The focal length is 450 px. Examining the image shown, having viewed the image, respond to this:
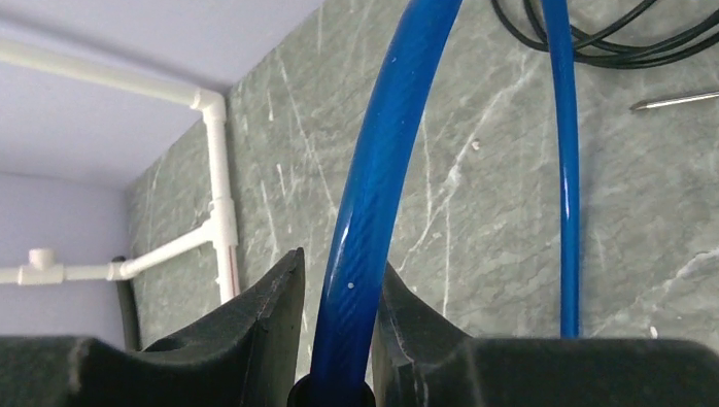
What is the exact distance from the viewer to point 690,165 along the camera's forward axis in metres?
0.283

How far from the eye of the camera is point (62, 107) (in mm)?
645

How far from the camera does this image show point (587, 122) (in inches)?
12.85

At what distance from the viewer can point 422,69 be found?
95mm

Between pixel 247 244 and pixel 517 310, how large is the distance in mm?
378

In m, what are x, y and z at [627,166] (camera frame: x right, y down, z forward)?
(0.183, -0.025, 0.307)

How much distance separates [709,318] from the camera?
0.886ft

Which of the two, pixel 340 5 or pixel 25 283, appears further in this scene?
pixel 25 283

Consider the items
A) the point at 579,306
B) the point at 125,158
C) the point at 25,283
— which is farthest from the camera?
the point at 125,158

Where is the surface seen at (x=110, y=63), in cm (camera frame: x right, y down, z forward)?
(-32.9, -18.5, 58.2)

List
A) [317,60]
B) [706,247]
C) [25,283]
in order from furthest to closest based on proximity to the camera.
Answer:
[25,283]
[317,60]
[706,247]

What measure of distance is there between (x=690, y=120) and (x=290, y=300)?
0.296 metres

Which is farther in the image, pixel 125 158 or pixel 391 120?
pixel 125 158

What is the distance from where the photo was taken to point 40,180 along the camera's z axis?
84.1 cm

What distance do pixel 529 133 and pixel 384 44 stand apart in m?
0.191

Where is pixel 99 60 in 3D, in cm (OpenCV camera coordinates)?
(-33.8, -18.6, 57.2)

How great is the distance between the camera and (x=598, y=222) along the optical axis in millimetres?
316

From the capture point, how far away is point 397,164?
0.093 m

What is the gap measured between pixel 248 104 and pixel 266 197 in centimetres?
14.5

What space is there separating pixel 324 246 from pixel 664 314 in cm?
32.1

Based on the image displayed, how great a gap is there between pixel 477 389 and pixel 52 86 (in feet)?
2.390

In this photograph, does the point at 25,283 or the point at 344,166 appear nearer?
the point at 344,166

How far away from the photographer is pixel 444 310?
0.394 metres
